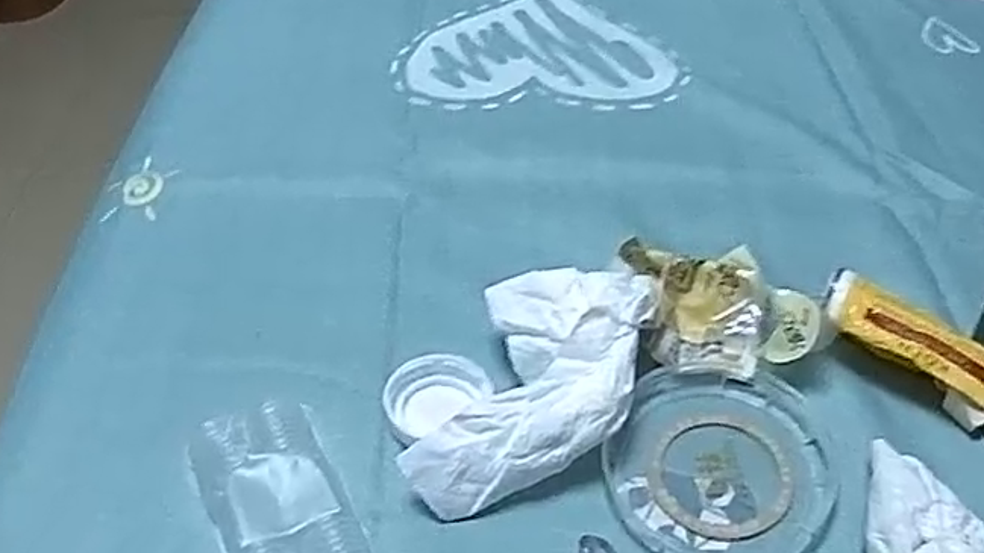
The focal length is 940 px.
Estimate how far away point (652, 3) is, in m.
0.57
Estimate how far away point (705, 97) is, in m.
0.49
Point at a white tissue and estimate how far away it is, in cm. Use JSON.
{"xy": [567, 326], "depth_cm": 34.0}
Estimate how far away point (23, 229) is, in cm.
157.4
